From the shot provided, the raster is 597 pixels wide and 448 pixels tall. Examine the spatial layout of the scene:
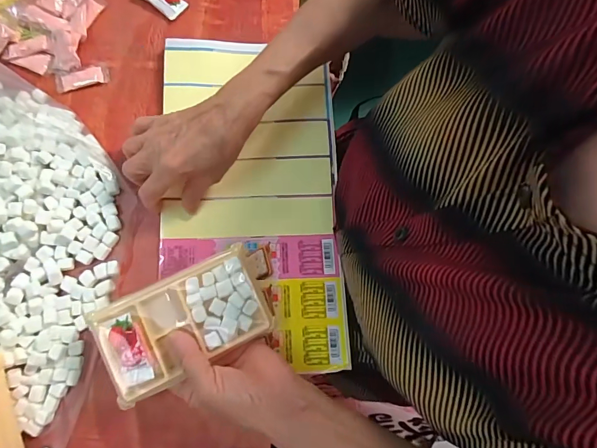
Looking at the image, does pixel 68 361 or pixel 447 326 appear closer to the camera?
pixel 447 326

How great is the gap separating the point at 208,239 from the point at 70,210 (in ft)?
0.444

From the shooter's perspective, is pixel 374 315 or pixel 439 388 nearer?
pixel 439 388

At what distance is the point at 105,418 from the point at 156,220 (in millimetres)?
177

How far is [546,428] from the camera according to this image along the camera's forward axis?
200mm

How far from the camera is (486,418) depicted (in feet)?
0.771

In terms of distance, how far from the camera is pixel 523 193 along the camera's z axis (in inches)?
7.63

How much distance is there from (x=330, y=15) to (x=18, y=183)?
1.063 feet

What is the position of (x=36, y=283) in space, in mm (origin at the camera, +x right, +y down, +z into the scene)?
(-239, 54, 336)

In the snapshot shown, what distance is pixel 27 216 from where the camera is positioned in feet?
1.115

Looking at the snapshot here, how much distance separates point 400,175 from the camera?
0.912 ft

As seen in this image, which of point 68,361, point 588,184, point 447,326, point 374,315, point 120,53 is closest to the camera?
point 588,184

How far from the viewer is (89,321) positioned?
11.75 inches

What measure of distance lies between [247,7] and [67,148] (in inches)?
9.78

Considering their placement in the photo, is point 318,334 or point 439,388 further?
point 318,334

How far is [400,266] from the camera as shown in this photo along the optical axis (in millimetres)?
267

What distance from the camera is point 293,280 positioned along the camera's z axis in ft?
1.213

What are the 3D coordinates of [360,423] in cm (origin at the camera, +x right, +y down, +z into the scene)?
(4.5, 14.9, 30.5)

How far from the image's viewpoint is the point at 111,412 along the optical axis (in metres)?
0.337

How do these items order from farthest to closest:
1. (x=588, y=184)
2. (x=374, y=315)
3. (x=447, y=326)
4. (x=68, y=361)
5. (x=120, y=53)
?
(x=120, y=53)
(x=68, y=361)
(x=374, y=315)
(x=447, y=326)
(x=588, y=184)

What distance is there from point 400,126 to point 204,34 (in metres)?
0.255

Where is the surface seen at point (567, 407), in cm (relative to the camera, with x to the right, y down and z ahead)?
(12.3, 8.3, 19.3)

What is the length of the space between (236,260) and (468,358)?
18.1 centimetres
